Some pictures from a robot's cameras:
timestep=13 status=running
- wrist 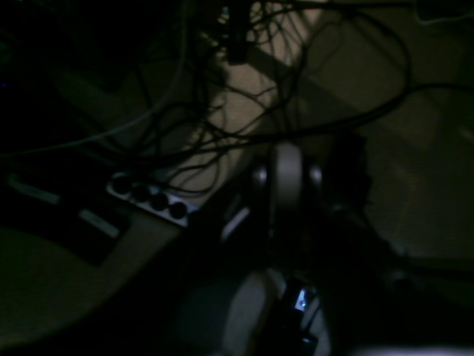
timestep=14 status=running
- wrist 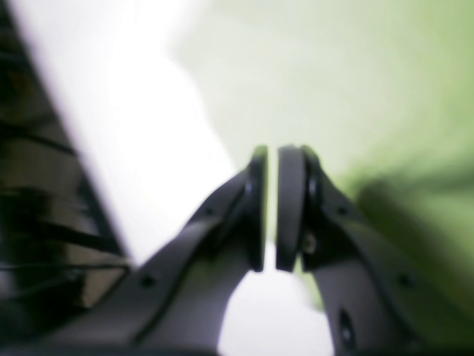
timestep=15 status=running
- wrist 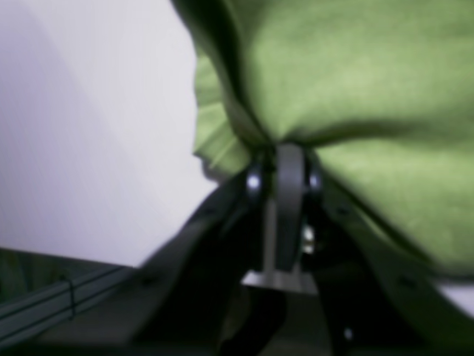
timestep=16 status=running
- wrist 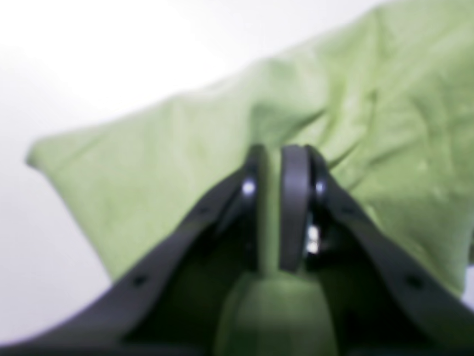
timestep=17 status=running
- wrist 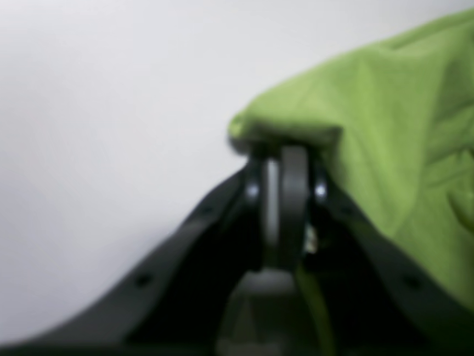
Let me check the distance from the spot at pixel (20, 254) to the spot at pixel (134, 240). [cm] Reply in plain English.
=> The spot at pixel (20, 254) and the spot at pixel (134, 240) sit about 3.1 cm from each other.
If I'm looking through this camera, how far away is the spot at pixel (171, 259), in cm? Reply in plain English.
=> The spot at pixel (171, 259) sits 7.0 cm from the camera.
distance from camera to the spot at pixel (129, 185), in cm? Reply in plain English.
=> The image puts the spot at pixel (129, 185) at a depth of 10.0 cm.
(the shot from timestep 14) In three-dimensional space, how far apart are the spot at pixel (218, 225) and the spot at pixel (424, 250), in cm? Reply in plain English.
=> As the crow flies, the spot at pixel (218, 225) to the spot at pixel (424, 250) is 12.2 cm.
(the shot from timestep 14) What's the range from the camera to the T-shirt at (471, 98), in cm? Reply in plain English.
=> The T-shirt at (471, 98) lies at roughly 12.3 cm from the camera.
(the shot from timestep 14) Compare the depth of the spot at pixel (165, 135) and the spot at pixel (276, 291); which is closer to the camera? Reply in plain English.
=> Between the spot at pixel (276, 291) and the spot at pixel (165, 135), the nearer to the camera turns out to be the spot at pixel (276, 291).
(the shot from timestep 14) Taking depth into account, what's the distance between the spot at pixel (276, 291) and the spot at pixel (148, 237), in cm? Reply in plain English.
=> The direct distance between the spot at pixel (276, 291) and the spot at pixel (148, 237) works out to 18.6 cm.
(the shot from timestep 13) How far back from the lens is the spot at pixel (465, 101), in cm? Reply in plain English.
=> The scene depth at the spot at pixel (465, 101) is 70.4 cm.
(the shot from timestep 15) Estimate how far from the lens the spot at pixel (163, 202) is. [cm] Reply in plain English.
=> In camera coordinates, the spot at pixel (163, 202) has a depth of 14.0 cm.
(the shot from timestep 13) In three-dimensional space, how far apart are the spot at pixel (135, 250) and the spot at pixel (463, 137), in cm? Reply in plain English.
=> Going straight from the spot at pixel (135, 250) to the spot at pixel (463, 137) covers 79.7 cm.
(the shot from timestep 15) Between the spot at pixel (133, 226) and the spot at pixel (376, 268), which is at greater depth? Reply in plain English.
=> As for the spot at pixel (133, 226) and the spot at pixel (376, 268), the farther away is the spot at pixel (133, 226).
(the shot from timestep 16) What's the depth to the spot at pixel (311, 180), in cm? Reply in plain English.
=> Looking through the camera, the spot at pixel (311, 180) is about 9.6 cm away.
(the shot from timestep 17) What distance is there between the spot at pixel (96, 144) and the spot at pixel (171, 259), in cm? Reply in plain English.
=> Measured in 3D, the distance from the spot at pixel (96, 144) to the spot at pixel (171, 259) is 4.6 cm.
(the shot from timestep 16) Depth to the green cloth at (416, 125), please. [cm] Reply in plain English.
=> The green cloth at (416, 125) lies at roughly 10.7 cm from the camera.
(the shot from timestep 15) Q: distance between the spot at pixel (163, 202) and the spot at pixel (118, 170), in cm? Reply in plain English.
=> The segment joining the spot at pixel (163, 202) and the spot at pixel (118, 170) has a length of 2.9 cm.
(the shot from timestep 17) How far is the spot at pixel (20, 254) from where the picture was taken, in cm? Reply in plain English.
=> The spot at pixel (20, 254) appears at a camera distance of 9.8 cm.
